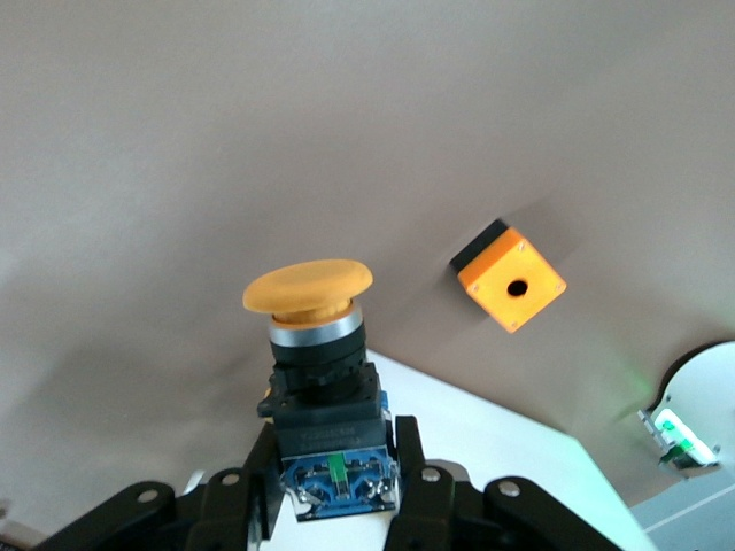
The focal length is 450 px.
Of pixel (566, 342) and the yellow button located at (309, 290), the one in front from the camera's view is the yellow button located at (309, 290).
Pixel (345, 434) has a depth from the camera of 13.4 cm.
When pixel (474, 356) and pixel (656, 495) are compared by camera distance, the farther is pixel (656, 495).
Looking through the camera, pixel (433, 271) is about 49.0 cm away.
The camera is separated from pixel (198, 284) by 46.6 cm.
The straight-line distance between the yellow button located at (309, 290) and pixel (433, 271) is 37.0 cm.
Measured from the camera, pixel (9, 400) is 50.3 cm away.
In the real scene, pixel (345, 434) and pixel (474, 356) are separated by 44.1 cm, point to point.
